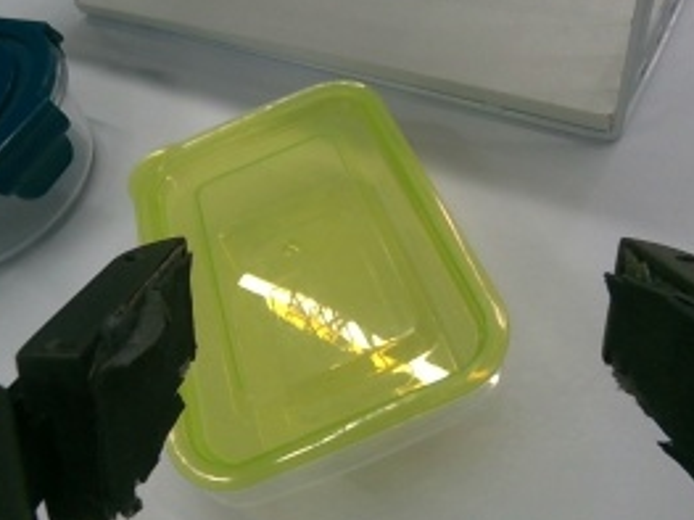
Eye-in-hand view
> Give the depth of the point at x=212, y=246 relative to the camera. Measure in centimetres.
22.1 centimetres
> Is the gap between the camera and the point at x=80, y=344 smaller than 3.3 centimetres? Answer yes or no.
no
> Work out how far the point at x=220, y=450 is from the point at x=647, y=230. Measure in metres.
0.185 metres
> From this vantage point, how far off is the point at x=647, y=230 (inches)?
9.2 inches
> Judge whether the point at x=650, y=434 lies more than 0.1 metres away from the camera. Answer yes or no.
yes
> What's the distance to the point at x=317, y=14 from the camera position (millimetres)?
343 millimetres
